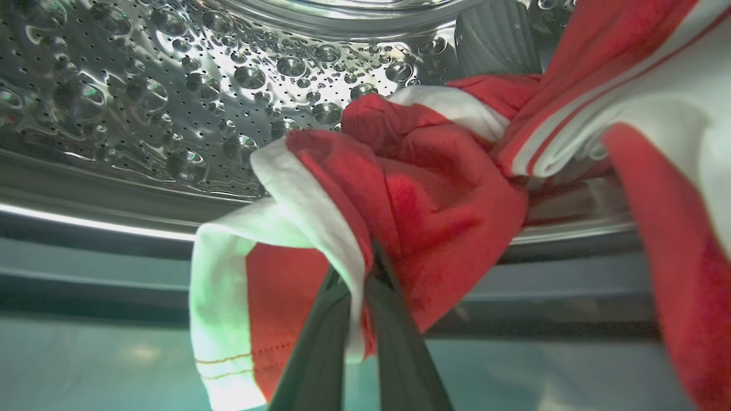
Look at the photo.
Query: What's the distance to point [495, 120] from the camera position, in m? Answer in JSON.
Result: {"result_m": 0.159}
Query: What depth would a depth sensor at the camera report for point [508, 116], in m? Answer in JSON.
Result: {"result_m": 0.158}
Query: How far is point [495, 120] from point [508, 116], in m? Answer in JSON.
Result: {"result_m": 0.007}
